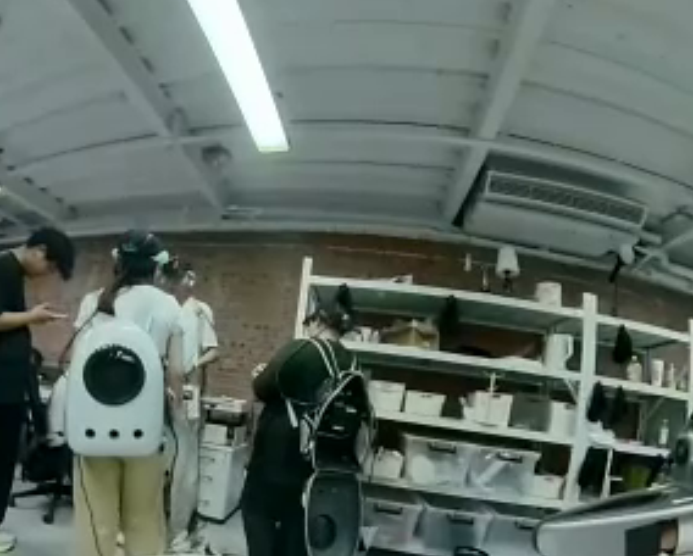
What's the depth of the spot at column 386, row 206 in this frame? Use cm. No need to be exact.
357
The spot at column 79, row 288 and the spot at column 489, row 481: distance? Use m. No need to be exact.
4.08
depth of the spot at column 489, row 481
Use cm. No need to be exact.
219
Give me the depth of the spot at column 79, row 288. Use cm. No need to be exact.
324
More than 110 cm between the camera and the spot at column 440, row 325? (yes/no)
yes
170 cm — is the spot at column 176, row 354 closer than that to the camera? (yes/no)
yes
